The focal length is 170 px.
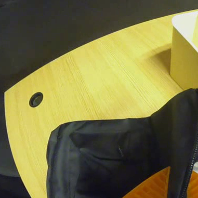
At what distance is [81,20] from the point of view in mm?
448

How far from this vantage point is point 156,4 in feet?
1.541

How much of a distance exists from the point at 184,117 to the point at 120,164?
0.698 feet

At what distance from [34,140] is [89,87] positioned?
219mm

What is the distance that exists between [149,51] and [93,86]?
200 millimetres

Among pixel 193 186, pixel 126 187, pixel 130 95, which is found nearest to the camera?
pixel 193 186

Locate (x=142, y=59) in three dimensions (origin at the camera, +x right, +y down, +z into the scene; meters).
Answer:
(0.118, -0.128, 0.451)

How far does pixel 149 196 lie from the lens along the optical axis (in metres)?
0.087

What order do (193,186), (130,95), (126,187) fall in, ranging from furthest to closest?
(130,95), (126,187), (193,186)

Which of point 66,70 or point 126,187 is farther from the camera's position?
point 66,70

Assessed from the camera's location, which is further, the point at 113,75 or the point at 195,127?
the point at 113,75

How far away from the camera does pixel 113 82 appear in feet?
1.427

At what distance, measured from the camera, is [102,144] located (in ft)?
1.053

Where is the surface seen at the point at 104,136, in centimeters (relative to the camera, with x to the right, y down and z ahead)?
(0.7, 8.3, 32.6)

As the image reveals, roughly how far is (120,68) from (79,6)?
9.41 inches

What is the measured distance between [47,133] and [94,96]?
164 mm

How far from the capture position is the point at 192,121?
0.115 m

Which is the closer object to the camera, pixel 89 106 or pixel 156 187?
pixel 156 187

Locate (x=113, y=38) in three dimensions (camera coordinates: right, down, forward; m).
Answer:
(0.031, -0.228, 0.529)

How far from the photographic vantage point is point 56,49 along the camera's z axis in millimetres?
508

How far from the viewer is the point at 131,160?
28.8 centimetres

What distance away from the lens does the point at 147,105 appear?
0.376m

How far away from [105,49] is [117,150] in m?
0.353
